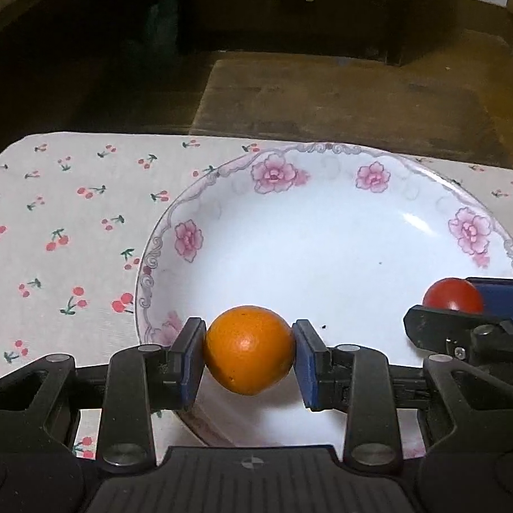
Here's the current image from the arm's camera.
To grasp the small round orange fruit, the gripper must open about 3.0 centimetres.
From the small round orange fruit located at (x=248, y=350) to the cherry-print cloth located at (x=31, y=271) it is 15.0 centimetres.
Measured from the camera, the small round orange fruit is 13.1 centimetres away.
